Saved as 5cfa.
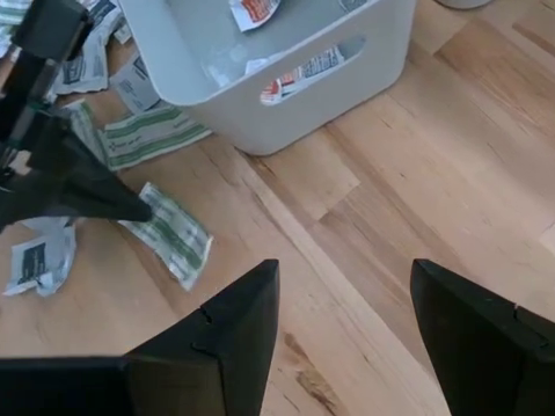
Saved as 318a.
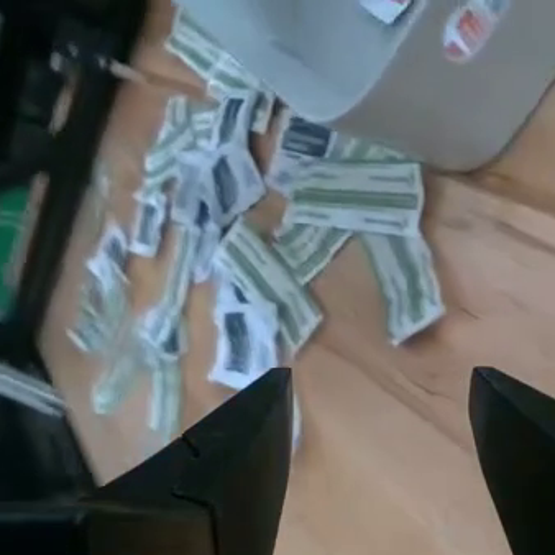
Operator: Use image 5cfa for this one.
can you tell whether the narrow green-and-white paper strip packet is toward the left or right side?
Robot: left
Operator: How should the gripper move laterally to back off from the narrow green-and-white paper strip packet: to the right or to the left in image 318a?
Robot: left
